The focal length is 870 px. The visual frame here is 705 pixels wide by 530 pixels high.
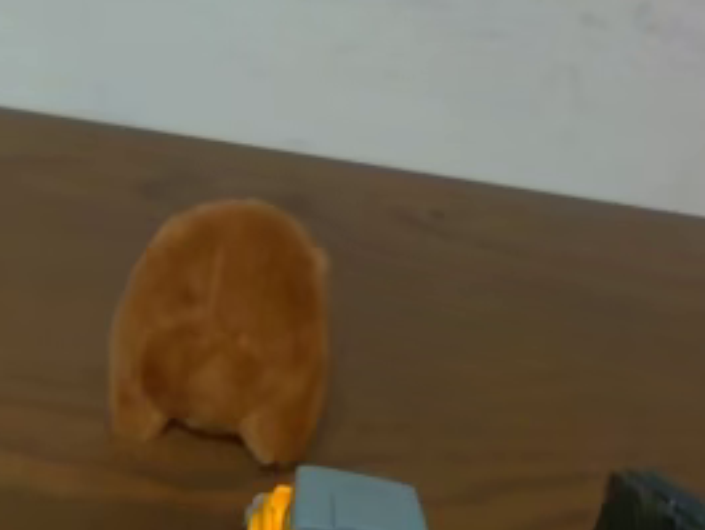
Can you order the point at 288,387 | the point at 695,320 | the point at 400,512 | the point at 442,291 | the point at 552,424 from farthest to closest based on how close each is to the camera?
the point at 695,320 > the point at 442,291 > the point at 552,424 > the point at 288,387 > the point at 400,512

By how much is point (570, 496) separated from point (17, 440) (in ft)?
0.772

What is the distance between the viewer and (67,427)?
0.347 m

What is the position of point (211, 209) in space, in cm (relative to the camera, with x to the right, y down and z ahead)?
(-5.9, -2.3, 35.7)

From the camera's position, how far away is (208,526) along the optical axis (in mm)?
326

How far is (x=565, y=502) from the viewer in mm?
395

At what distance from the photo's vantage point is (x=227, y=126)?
61.9 cm

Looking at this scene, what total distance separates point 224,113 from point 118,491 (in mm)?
347

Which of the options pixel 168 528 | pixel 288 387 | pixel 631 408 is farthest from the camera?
pixel 631 408

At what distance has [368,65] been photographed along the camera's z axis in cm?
60.9

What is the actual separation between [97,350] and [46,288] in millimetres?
54

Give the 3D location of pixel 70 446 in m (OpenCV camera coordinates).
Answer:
(-0.114, 0.074, 0.339)

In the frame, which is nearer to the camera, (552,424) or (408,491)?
(408,491)

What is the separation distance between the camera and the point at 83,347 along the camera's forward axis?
0.392 meters

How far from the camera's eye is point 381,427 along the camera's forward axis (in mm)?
404

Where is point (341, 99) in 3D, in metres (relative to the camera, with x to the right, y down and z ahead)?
(-0.010, -0.118, 0.620)

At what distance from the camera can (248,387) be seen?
340mm

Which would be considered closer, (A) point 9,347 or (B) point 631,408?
(A) point 9,347

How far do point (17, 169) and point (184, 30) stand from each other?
0.152m

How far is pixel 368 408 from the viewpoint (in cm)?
41.2

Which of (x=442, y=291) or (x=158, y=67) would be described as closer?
(x=442, y=291)

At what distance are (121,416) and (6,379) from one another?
0.056m

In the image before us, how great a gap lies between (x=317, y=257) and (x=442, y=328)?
0.438ft
